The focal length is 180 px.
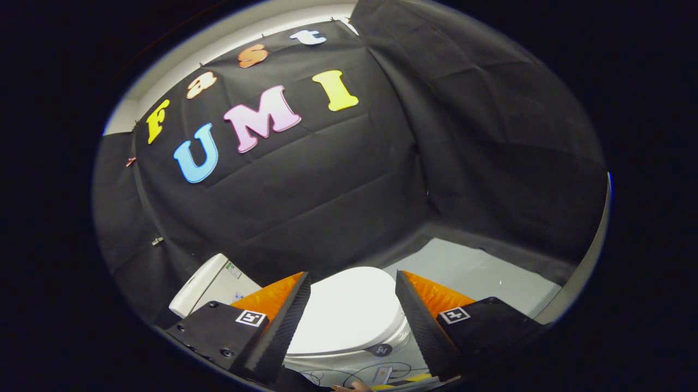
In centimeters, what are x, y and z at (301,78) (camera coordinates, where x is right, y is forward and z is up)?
(-28.0, 68.5, 74.2)

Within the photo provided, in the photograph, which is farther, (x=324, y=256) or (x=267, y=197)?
(x=324, y=256)

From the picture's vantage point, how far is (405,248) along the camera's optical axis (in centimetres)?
106.8

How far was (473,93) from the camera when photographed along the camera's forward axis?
44.9 cm

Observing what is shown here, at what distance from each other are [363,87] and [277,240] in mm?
1070

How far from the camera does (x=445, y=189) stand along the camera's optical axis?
2.952 ft

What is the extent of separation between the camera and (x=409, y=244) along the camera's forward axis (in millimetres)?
1074

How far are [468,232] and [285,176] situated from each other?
1.061 meters

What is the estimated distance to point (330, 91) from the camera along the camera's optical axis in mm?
743

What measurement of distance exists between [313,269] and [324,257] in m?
0.123

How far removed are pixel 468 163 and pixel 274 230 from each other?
105.4cm

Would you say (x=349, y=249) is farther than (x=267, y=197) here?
Yes

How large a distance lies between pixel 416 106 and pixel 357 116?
321 mm

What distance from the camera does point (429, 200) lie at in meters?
1.050

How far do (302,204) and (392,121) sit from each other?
70.1 cm

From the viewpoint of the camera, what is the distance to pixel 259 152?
2.420 feet

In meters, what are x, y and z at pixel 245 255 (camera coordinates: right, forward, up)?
(-0.637, 0.830, -0.382)

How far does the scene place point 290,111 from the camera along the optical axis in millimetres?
727

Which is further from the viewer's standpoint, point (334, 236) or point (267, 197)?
point (334, 236)

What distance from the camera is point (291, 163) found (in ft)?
2.597

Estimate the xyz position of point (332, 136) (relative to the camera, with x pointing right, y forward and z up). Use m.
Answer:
(-0.104, 0.810, 0.349)
